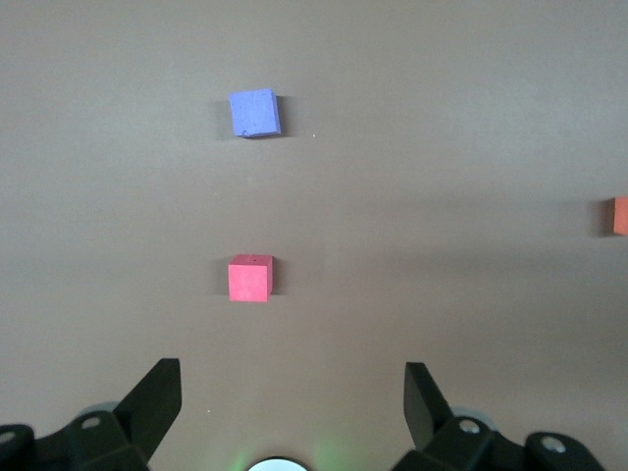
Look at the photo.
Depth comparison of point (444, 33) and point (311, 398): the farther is point (311, 398).
